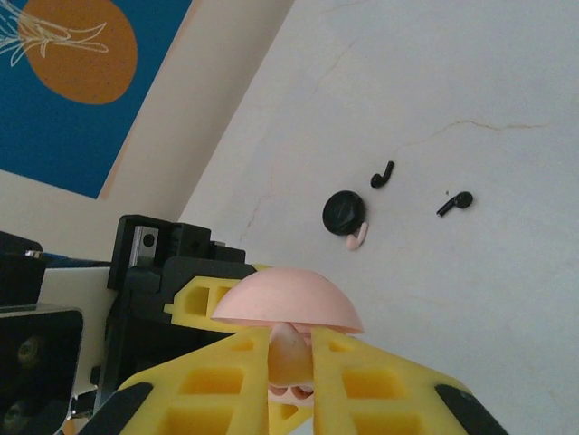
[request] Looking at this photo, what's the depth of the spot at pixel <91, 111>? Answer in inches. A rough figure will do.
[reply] Approx. 23 inches
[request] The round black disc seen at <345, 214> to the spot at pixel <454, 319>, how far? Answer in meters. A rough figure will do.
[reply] Approx. 0.14 meters
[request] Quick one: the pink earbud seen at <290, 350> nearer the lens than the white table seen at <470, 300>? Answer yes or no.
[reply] Yes
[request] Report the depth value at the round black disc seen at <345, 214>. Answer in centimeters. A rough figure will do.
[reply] Approx. 37 centimeters
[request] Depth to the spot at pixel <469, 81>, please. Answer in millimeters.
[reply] Approx. 335 millimeters
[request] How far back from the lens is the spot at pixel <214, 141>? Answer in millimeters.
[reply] Approx. 721 millimeters
